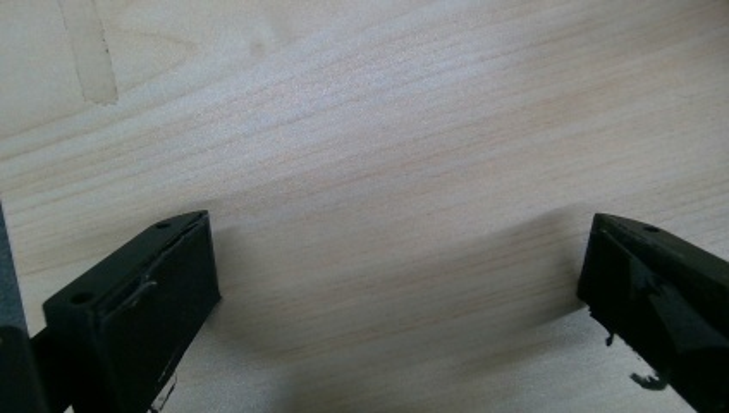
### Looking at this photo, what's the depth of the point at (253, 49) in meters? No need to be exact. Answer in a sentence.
Seen from the camera, the point at (253, 49) lies at a depth of 0.10m.

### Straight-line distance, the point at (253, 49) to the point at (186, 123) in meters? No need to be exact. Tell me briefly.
Straight-line distance, the point at (253, 49) to the point at (186, 123): 0.03m.

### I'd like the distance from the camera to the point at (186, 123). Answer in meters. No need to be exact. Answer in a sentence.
The estimated depth of the point at (186, 123) from the camera is 0.10m.

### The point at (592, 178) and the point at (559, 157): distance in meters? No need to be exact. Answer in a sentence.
The distance separating the point at (592, 178) and the point at (559, 157) is roughly 0.01m.

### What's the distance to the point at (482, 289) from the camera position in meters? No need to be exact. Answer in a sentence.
The distance from the camera to the point at (482, 289) comes out to 0.10m.

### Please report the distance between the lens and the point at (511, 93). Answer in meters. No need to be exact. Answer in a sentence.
Relative to the camera, the point at (511, 93) sits at a depth of 0.10m.

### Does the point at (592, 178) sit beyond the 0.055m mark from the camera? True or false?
True.

